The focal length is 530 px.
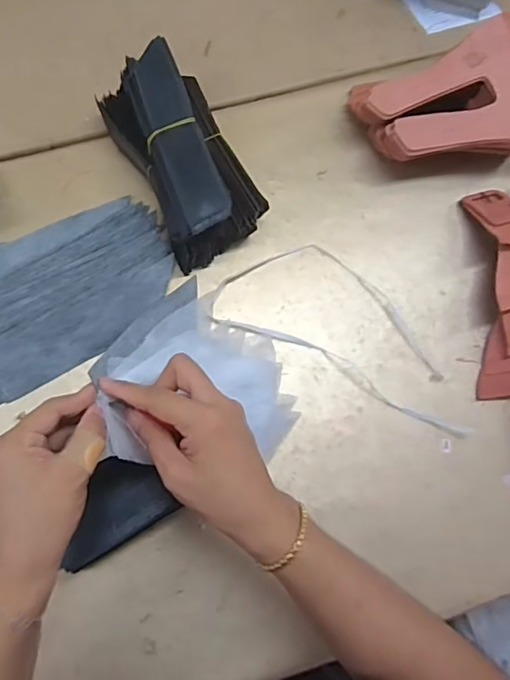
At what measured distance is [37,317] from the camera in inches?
18.09

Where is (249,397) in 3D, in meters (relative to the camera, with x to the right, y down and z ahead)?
(-0.007, 0.046, 0.470)

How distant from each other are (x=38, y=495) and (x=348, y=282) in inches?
14.18

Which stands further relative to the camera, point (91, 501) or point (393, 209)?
point (393, 209)

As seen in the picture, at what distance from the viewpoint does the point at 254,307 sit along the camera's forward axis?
0.533 m

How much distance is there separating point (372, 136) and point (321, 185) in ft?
0.257

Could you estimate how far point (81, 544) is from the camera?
1.410ft

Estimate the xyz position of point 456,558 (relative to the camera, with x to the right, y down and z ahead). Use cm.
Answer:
(16.4, 17.8, 51.3)

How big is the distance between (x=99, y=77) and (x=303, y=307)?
34.9cm

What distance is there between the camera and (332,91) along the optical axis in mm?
606

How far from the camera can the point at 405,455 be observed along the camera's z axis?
523 millimetres

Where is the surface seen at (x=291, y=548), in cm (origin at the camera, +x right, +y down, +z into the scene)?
(1.9, 13.0, 37.0)

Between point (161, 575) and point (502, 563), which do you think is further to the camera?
point (502, 563)

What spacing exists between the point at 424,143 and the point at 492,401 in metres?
0.256

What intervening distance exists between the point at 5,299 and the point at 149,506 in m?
0.220

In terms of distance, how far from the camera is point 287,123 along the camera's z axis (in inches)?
23.23

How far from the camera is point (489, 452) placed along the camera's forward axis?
53.5 centimetres

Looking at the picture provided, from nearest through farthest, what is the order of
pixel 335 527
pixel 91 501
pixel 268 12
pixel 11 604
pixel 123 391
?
pixel 11 604, pixel 123 391, pixel 91 501, pixel 335 527, pixel 268 12

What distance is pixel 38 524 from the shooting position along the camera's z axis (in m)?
0.318

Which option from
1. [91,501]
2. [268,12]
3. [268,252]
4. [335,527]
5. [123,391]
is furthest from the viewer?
[268,12]

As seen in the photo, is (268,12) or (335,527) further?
(268,12)

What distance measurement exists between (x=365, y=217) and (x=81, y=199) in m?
0.302

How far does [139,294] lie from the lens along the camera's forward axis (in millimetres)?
490
